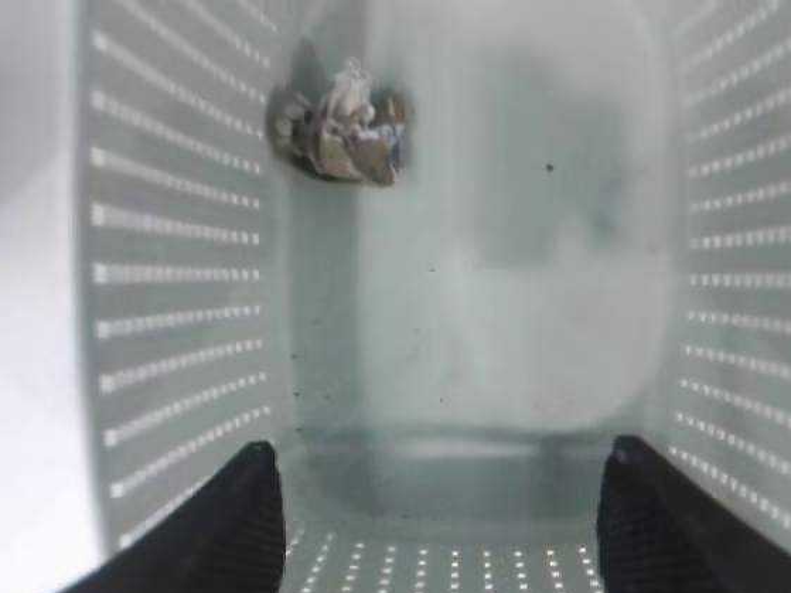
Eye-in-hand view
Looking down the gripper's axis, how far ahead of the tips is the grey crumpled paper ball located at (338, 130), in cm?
10.7

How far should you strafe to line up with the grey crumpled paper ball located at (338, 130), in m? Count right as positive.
-0.026

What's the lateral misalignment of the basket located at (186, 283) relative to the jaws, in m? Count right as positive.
-0.063

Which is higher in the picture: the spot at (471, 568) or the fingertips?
the fingertips

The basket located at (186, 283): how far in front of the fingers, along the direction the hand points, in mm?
68

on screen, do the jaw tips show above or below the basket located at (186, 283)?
below

